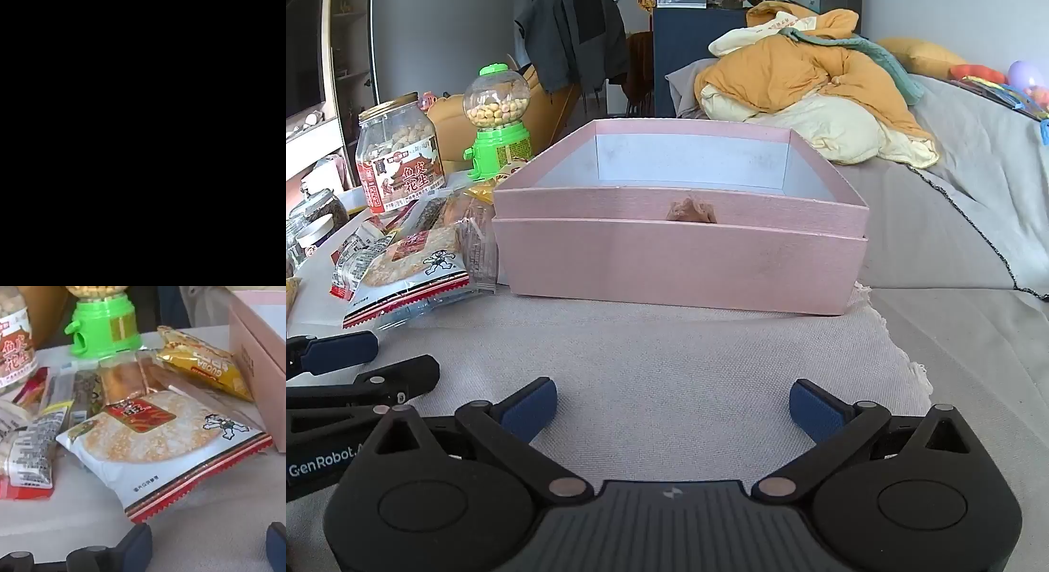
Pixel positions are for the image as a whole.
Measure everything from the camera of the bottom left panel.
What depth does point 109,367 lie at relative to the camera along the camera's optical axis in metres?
0.295

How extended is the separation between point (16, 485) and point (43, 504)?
0.027m

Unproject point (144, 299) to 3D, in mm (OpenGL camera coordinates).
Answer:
(-12, 1014, -2641)

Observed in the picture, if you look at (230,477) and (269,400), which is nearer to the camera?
(230,477)

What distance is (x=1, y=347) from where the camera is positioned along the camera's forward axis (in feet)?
1.100

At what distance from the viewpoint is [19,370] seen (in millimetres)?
361

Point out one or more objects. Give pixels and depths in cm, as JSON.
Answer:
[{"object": "yellow packet", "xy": [206, 365], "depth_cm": 27.2}, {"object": "green candy dispenser", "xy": [103, 299], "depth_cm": 38.5}, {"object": "round rice cracker bag", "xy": [159, 440], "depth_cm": 17.5}]

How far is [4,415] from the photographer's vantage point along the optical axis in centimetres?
24.3

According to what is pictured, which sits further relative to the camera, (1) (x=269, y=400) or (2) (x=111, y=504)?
(1) (x=269, y=400)

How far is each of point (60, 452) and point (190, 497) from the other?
0.102 metres

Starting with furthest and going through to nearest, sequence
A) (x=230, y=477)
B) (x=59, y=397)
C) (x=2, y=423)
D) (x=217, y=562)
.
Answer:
(x=59, y=397)
(x=2, y=423)
(x=230, y=477)
(x=217, y=562)

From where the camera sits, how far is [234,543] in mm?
155

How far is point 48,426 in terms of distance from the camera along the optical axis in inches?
8.94

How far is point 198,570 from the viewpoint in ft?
0.477

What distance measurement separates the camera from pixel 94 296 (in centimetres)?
37.8

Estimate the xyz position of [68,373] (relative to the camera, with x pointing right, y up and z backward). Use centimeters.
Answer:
(-6.4, 4.7, -29.5)

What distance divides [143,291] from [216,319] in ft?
5.714

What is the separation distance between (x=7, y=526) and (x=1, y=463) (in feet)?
0.143
